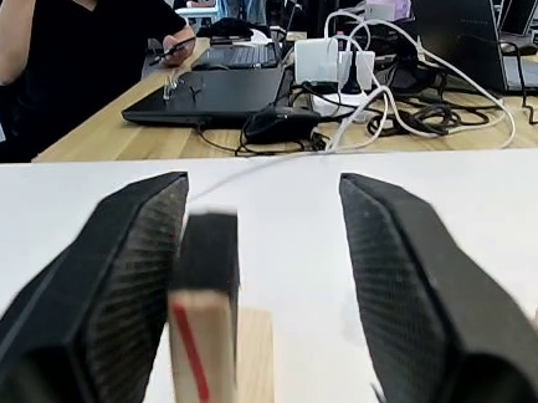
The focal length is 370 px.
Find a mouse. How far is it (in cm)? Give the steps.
Location: (276, 125)
Endpoints: (245, 125), (317, 125)
Apparent size = 317 - 245 = 72 px
True size ≈ 10.1 cm
Depth = focal length × true size / apparent size = 370 × 10.1 / 72 = 51.9 cm
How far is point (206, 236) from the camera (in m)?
0.08
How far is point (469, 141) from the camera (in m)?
0.51
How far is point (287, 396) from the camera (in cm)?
18.9
